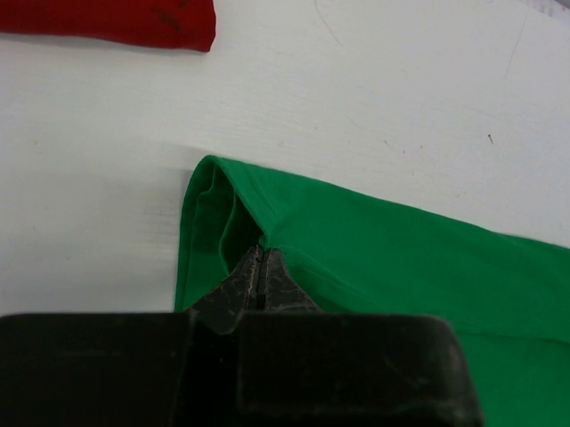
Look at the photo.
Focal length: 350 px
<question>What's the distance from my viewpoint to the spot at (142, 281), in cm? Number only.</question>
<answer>20.0</answer>
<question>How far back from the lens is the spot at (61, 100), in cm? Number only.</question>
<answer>19.5</answer>
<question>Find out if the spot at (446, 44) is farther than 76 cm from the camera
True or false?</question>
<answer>False.</answer>
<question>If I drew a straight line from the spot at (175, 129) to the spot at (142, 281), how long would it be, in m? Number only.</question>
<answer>0.094</answer>
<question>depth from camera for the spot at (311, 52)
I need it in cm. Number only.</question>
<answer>26.3</answer>
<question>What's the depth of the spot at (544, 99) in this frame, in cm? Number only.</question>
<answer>37.2</answer>
